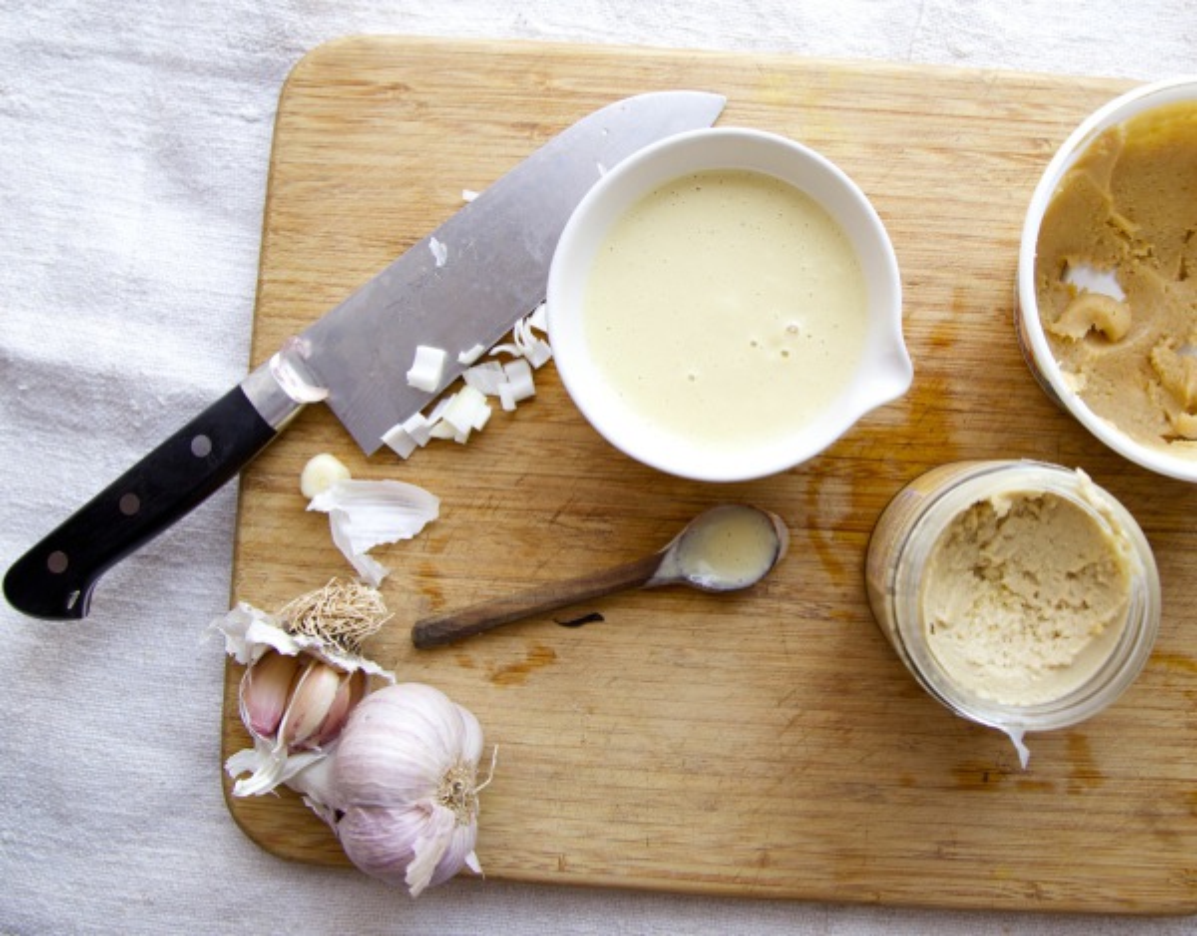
how far is the white ceramic bowl @ (x=789, y=168) from point (x=152, y=44) in real life
[inches]
Answer: 9.5 inches
I want to know how far the wooden spoon @ (x=679, y=563) is from the camera. [inches]
Answer: 20.9 inches
How far away from the viewer does the glass jar @ (x=914, y=577) sit? [inches]
Answer: 19.5 inches
How far does the camera sit from point (x=563, y=659)? [inches]
Answer: 21.2 inches
Does point (x=443, y=270) lie beyond 30 inches of the camera? Reply YES or NO.
Answer: NO
How far away does point (x=798, y=773) sit from the point where this was shot? [inches]
Answer: 21.2 inches
Could you tell me how far apart the glass jar @ (x=914, y=577) and point (x=443, y=270) really are? [inches]
Answer: 7.2 inches
